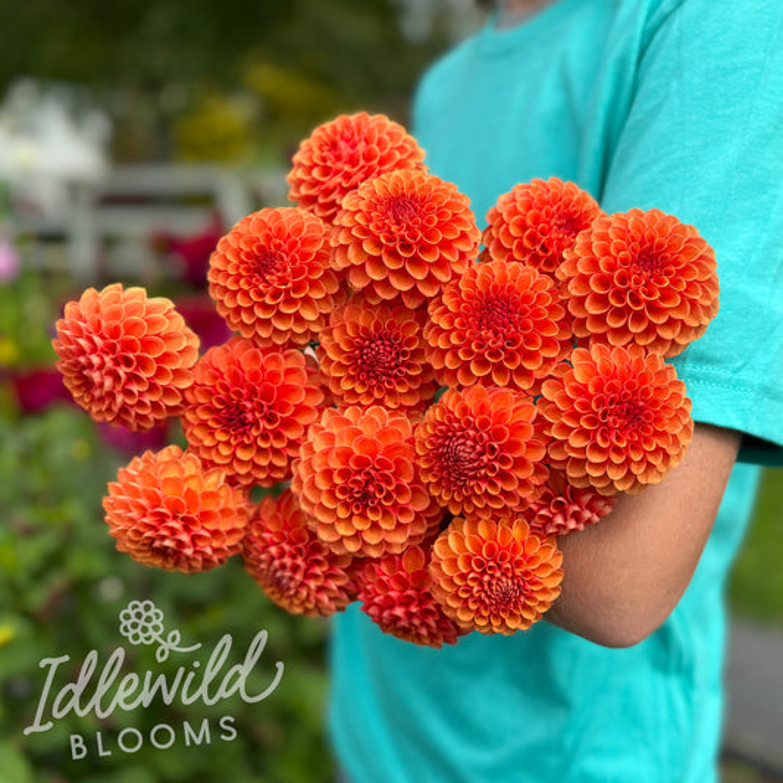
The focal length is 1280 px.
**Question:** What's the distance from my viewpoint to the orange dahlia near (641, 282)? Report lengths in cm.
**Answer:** 51.8 centimetres

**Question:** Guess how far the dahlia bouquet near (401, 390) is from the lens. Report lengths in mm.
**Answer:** 552 millimetres

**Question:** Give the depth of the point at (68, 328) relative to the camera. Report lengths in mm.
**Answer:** 549 millimetres

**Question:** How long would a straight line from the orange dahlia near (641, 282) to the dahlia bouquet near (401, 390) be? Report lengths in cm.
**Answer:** 11.1 centimetres

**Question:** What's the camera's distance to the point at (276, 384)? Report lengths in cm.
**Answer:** 55.3 centimetres

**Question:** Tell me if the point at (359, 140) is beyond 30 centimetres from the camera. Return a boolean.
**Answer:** true

